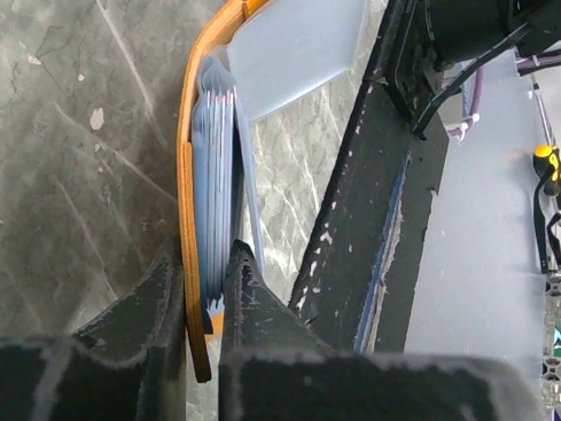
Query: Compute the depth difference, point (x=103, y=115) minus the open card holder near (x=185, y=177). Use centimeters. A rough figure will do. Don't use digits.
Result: five centimetres
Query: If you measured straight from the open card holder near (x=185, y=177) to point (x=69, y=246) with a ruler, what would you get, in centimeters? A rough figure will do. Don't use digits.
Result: six centimetres
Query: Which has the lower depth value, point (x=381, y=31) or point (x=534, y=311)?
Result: point (x=381, y=31)
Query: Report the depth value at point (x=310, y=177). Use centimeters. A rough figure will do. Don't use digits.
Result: twenty-eight centimetres
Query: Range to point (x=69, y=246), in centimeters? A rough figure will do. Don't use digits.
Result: sixteen centimetres
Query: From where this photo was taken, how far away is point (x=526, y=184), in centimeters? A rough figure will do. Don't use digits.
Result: sixty-nine centimetres
